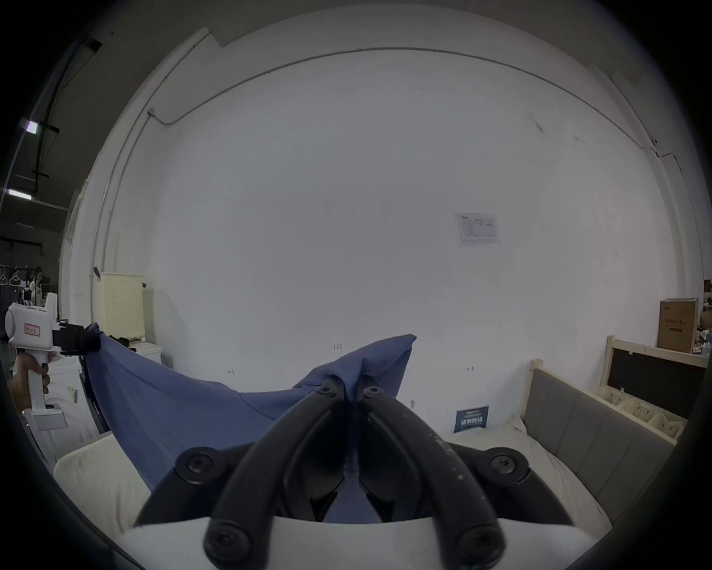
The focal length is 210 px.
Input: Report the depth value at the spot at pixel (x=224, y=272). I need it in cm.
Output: 103.5 cm.
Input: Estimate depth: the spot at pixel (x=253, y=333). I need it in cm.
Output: 99.1 cm.
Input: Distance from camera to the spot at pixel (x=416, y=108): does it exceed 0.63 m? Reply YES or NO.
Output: YES.
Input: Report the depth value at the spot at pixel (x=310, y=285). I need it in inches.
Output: 37.7 in.
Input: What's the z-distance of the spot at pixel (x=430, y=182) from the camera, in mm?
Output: 899 mm.
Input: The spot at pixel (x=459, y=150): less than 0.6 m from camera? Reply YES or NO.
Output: NO.
